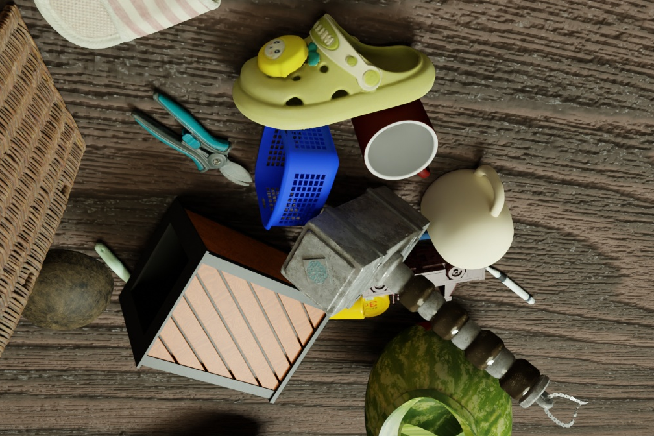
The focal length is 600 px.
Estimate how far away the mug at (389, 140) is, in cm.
61.0
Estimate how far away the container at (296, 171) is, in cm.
61.5
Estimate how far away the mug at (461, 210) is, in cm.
70.9
